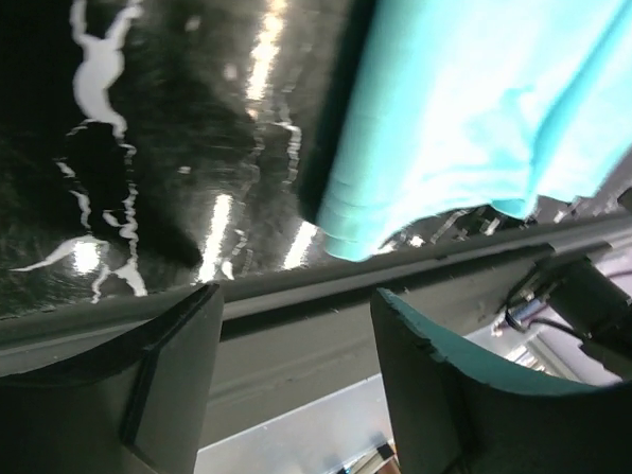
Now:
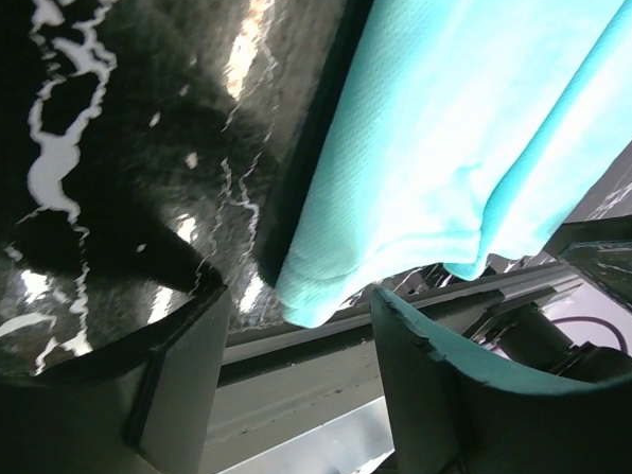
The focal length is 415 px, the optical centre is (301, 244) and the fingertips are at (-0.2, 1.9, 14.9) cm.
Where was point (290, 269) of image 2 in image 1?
[332, 197]
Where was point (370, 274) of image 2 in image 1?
[413, 206]
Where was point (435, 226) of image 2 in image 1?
[481, 157]
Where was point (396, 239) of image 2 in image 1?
[439, 171]
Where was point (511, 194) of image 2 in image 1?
[565, 123]
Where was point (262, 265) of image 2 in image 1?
[302, 197]
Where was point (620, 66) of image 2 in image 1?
out of view
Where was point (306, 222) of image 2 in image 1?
[345, 145]
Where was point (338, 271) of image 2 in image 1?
[381, 198]
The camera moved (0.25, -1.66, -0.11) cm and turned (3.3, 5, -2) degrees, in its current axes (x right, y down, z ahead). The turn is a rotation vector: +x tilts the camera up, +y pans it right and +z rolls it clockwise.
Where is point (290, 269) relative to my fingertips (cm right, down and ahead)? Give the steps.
Match in image 1: (332, 197)
Lens distortion: small
Corrected for the turn = (332, 197) rotated by (-3.3, -5, 2) degrees = (297, 222)
Shift in y = 222 − 269 = -47 px
Pixels from centre = 222 − 244 = -22 px
Depth = (focal length × move down − pixels from centre × move ahead) / shift = (415 × (-1.66) − (-22) × (-0.11)) / (-47) = (-688.9 − 2.42) / (-47) = -691.32 / (-47) = 14.7 cm
Right of the camera = (x − centre x) × depth / focal length = (290 − 301) × 14.7 / 415 = -0.4 cm
Down from the camera = (y − centre y) × depth / focal length = (269 − 244) × 14.7 / 415 = 0.9 cm
From the fingertips = (right, down, depth) − fingertips = (-0.4, 0.9, 14.7) − (-0.2, 1.9, 14.9) = (-0.2, -1.0, -0.2) cm
Between the fingers? maybe
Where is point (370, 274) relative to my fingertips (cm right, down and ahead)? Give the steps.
Match in image 1: (413, 206)
Lens distortion: small
Corrected for the turn = (413, 206) rotated by (-3.3, -5, 2) degrees = (375, 234)
Shift in y = 234 − 274 = -40 px
Pixels from centre = 234 − 244 = -10 px
Depth = (focal length × move down − pixels from centre × move ahead) / shift = (415 × (-1.66) − (-10) × (-0.11)) / (-40) = (-688.9 − 1.1) / (-40) = -690 / (-40) = 17.2 cm
Right of the camera = (x − centre x) × depth / focal length = (370 − 301) × 17.2 / 415 = 2.9 cm
Down from the camera = (y − centre y) × depth / focal length = (274 − 244) × 17.2 / 415 = 1.2 cm
From the fingertips = (right, down, depth) − fingertips = (2.9, 1.2, 17.2) − (-0.2, 1.9, 14.9) = (3.1, -0.7, 2.3) cm
Between the fingers? no
